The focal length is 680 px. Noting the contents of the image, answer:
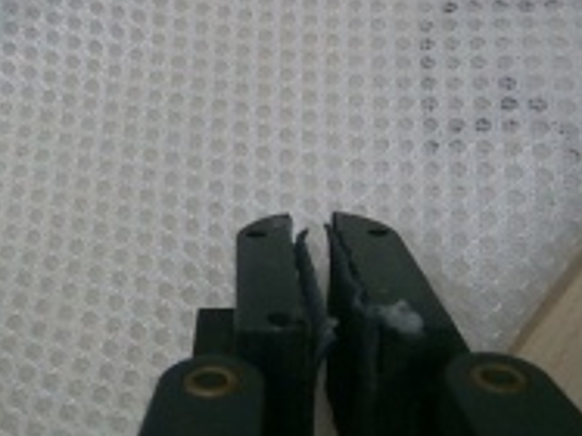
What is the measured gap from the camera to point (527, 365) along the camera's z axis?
7.0 centimetres

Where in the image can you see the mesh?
(66, 85)

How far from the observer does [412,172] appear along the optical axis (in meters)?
0.14

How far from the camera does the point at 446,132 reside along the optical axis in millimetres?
142

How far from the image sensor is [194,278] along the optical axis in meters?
0.14

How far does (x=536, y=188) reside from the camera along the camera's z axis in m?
0.13

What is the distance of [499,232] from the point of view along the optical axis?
0.13m

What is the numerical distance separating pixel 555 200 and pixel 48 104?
0.11 metres

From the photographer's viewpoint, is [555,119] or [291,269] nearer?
[291,269]

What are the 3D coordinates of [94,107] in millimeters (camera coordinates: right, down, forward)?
(-45, -25, 153)

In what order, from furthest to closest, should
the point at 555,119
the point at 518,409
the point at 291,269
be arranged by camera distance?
1. the point at 555,119
2. the point at 291,269
3. the point at 518,409

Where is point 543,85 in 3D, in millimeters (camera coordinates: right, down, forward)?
(52, -27, 142)

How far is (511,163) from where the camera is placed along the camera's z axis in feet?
0.44

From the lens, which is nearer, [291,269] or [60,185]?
[291,269]

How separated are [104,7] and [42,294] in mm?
70

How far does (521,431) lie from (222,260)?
0.08 metres

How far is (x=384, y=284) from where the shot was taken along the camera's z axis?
0.08 metres

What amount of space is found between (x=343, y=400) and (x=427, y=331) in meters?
0.02
